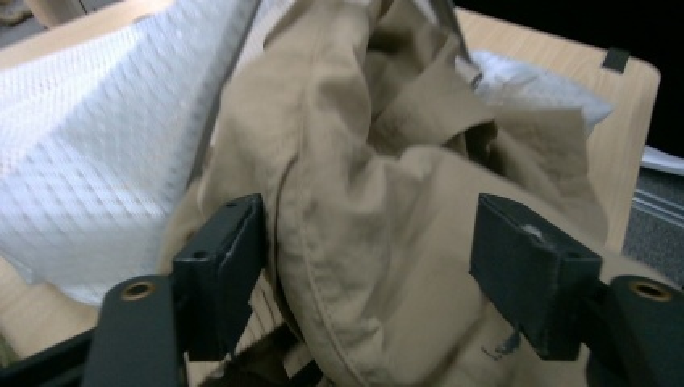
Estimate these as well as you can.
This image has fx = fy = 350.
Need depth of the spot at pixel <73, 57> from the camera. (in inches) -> approximately 14.3 inches
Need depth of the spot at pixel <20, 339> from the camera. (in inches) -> approximately 7.7 inches
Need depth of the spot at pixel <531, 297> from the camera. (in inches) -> approximately 2.7 inches
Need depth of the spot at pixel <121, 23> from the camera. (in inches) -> approximately 16.1 inches
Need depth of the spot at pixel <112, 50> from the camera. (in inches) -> approximately 14.6 inches
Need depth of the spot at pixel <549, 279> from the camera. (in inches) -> approximately 2.5 inches
